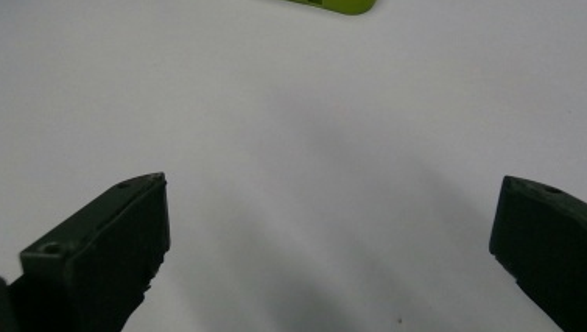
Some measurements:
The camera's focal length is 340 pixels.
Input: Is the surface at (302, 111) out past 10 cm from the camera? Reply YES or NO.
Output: YES
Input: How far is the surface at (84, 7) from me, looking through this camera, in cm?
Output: ~24.0 cm
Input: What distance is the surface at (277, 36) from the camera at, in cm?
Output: ~20.7 cm
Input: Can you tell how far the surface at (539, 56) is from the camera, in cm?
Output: ~18.2 cm
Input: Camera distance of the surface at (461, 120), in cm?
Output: ~16.6 cm
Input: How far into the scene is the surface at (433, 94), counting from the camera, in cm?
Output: ~17.5 cm
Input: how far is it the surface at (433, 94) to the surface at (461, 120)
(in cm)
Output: ~2.0 cm
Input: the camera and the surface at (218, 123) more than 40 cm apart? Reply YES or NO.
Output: NO
